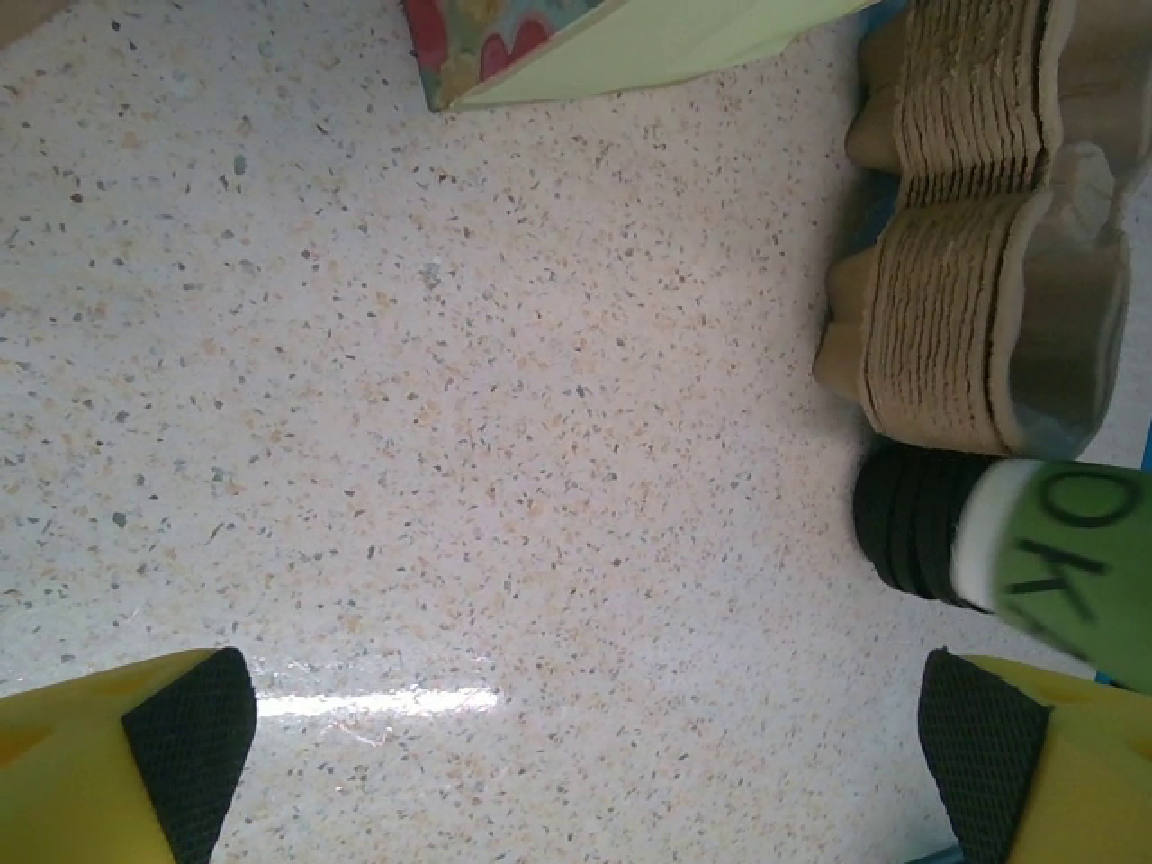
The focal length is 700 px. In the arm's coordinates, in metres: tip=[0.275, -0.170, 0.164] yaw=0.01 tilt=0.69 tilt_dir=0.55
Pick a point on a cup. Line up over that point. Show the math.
Cup: at (1064, 558)
Spot straight below the gripper: (303, 485)
Gap right in the image ≈ 0.241 m
Gap up in the image ≈ -0.037 m
Image right, in the arm's axes = (cos(yaw), sin(yaw)) = (cos(0.01), sin(0.01)) = (1.000, 0.010)
Image up, in the arm's axes = (-sin(yaw), cos(yaw)) = (-0.010, 1.000)
Move = gap right · image right + gap up · image up = 0.241 · (1.000, 0.010) + (-0.037) · (-0.010, 1.000) = (0.241, -0.035) m
Target = tip + move = (0.275, -0.170) + (0.241, -0.035) = (0.516, -0.205) m
Length of the move = √(0.241² + (-0.035)²) = 0.244 m
Lined up before moving (within 0.02 m)? 0.244 ≥ 0.02, so no
